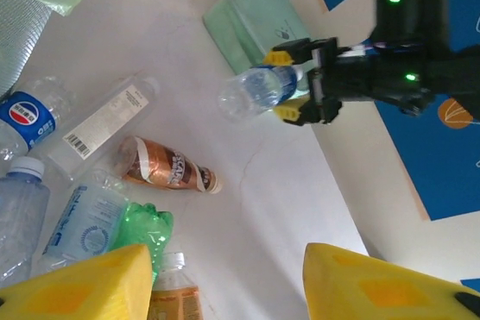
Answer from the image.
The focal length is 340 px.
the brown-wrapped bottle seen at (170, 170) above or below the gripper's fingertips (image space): above
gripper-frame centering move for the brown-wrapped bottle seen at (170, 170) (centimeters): left: 7; down: 16
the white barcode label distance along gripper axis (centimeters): 31
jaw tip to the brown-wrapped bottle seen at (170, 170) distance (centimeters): 35
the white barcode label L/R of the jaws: left
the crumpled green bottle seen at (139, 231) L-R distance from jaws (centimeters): left: 9
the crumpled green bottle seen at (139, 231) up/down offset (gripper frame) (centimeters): down: 19
